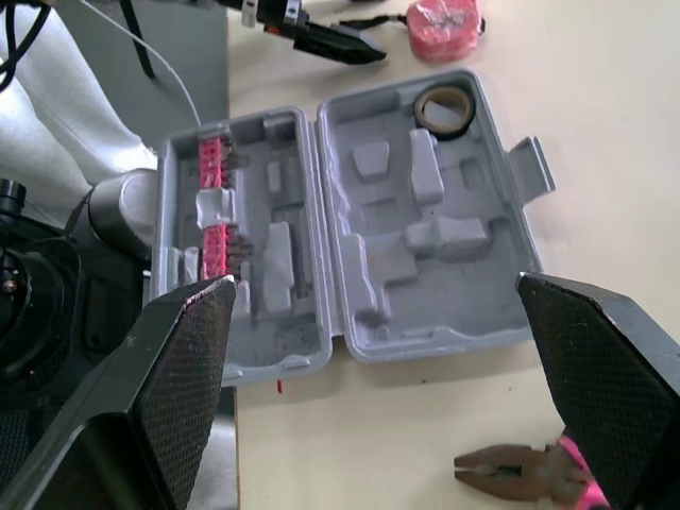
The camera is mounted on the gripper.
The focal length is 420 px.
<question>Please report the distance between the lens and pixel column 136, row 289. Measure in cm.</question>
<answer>39.3 centimeters</answer>
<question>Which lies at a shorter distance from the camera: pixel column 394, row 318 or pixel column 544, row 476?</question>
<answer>Pixel column 544, row 476</answer>
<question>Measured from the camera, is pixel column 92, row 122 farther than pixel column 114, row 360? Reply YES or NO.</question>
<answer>YES</answer>
